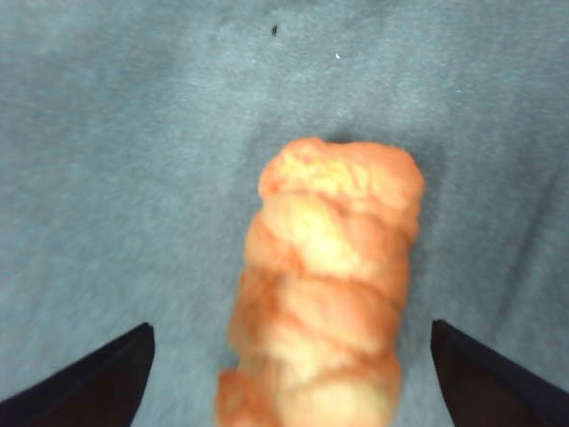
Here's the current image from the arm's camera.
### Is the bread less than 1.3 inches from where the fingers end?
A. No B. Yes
B

